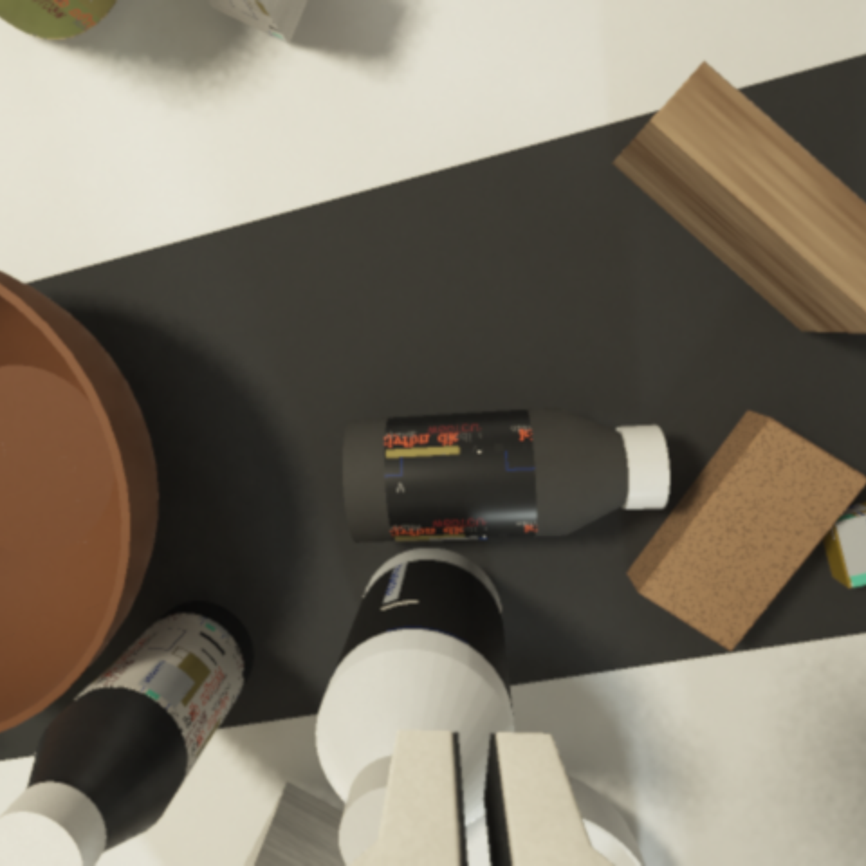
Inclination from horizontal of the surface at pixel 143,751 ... 67 degrees
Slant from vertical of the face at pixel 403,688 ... 31 degrees
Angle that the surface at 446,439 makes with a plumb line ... 44 degrees
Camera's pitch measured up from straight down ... 9 degrees
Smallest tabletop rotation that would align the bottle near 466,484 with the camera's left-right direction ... 4 degrees
